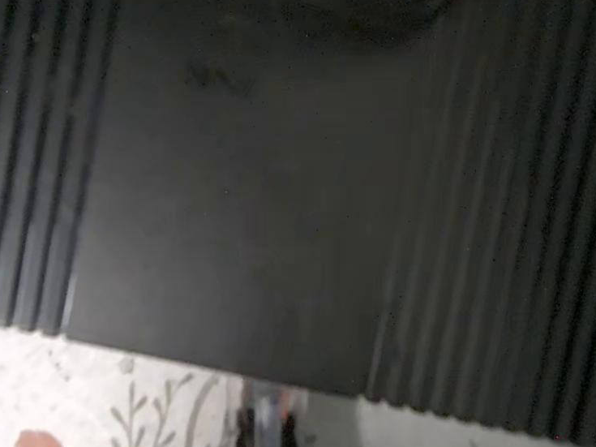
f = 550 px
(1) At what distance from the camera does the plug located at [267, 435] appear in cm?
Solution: 8.6
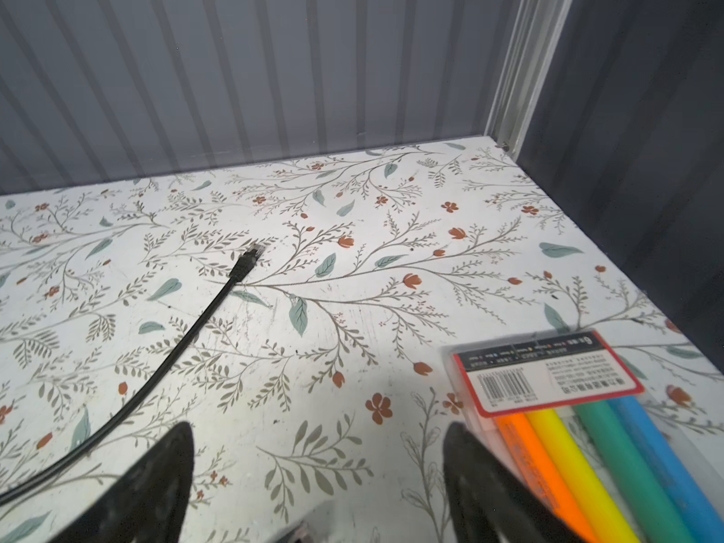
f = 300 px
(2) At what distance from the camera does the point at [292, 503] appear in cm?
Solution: 16.3
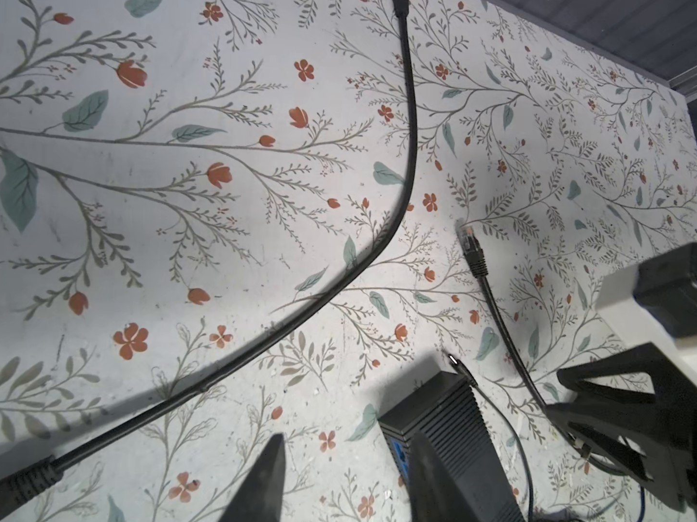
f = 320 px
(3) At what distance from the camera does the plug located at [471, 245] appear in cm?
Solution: 28.5
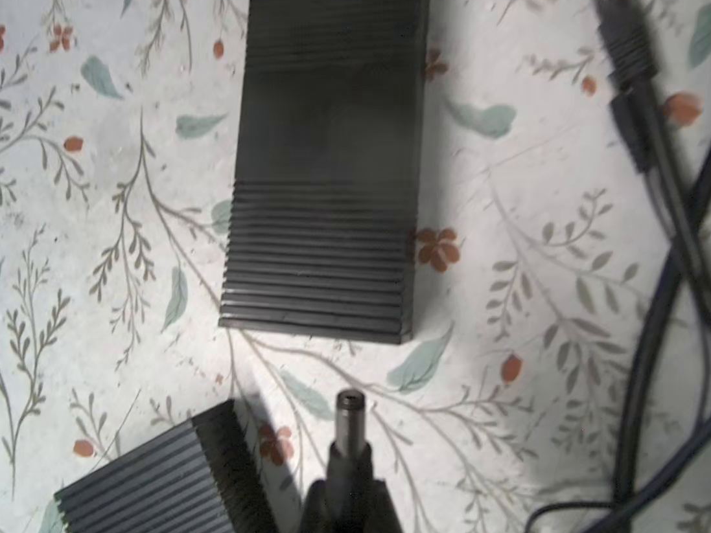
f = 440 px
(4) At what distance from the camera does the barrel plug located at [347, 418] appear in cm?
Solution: 6.8
